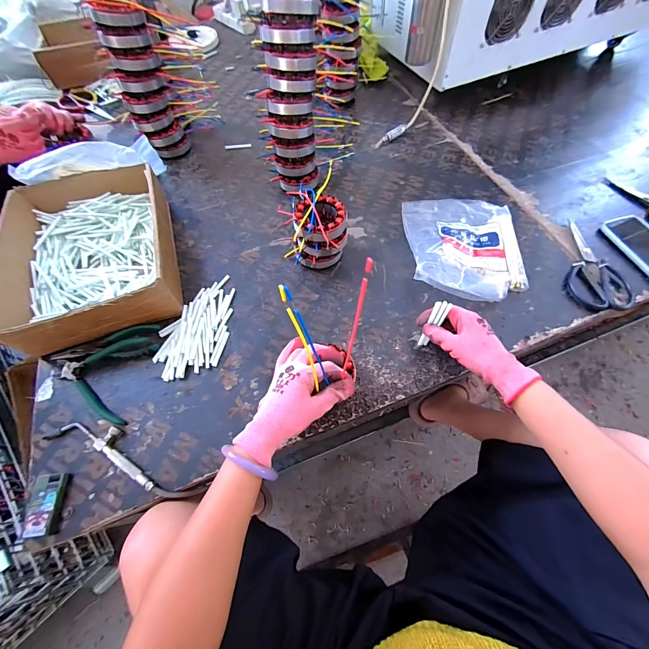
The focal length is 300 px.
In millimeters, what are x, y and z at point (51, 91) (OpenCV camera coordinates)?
(-864, -737, 948)

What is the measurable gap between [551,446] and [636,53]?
1246 mm

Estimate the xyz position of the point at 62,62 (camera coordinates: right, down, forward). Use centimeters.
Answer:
(-73.3, -73.2, 83.9)

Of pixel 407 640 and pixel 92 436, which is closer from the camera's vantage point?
pixel 407 640

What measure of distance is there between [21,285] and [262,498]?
627mm

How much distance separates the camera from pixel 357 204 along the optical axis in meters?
0.628

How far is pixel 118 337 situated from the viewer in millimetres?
468

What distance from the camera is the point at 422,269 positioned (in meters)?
0.465

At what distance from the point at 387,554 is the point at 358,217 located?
2.726ft

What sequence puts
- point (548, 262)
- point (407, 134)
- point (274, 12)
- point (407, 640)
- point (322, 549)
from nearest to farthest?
1. point (407, 640)
2. point (274, 12)
3. point (548, 262)
4. point (407, 134)
5. point (322, 549)

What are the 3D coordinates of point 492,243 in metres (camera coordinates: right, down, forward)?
(0.301, -0.145, 0.538)

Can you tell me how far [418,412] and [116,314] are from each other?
2.276 ft

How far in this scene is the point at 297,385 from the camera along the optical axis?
347 millimetres

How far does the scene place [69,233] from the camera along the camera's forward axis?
0.564 metres

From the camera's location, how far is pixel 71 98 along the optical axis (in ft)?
2.651

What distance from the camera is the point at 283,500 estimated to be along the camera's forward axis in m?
0.863

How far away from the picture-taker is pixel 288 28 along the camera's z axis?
45.9 cm

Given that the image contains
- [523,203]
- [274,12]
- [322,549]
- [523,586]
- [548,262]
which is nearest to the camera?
[523,586]

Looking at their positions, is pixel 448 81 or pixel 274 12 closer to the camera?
pixel 274 12

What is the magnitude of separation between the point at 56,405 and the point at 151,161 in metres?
0.509

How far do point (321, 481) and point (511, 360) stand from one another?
71.5 centimetres

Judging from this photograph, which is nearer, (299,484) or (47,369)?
(47,369)

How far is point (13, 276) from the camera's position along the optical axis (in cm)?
47.2
